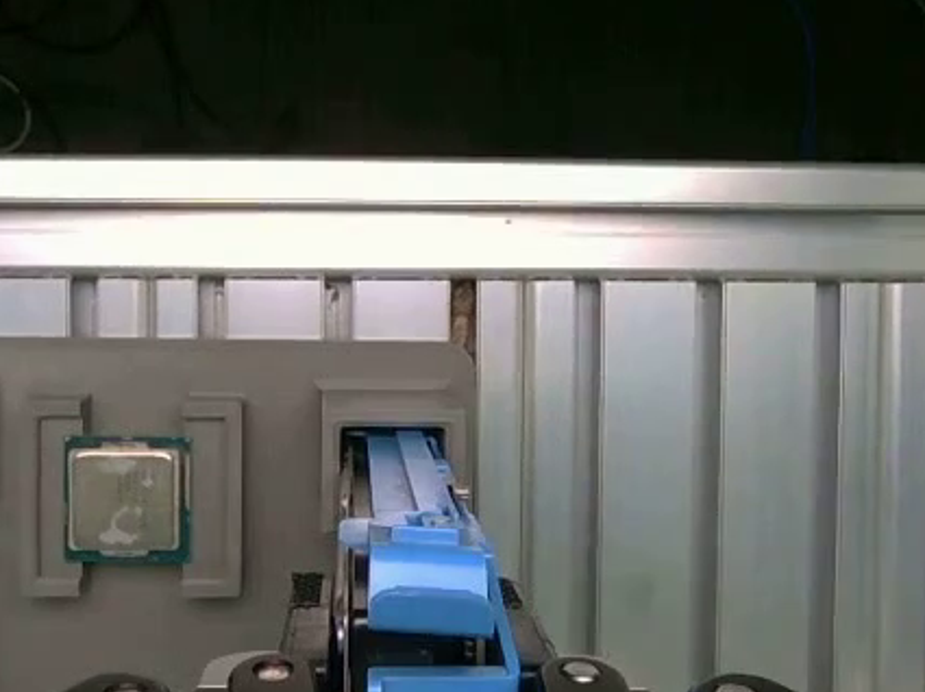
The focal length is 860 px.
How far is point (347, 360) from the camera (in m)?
0.266
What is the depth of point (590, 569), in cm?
27.8
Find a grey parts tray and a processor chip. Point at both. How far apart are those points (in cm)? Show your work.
Grey parts tray: at (260, 408), depth ≈ 26.3 cm
Processor chip: at (129, 516), depth ≈ 25.1 cm
Difference across the image ≈ 4.8 cm
Depth difference = 26.3 - 25.1 = 1.2 cm
Total distance = √(difference across the image² + depth difference²) = √(4.8² + 1.2²) = 4.9 cm
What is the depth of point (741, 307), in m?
0.278
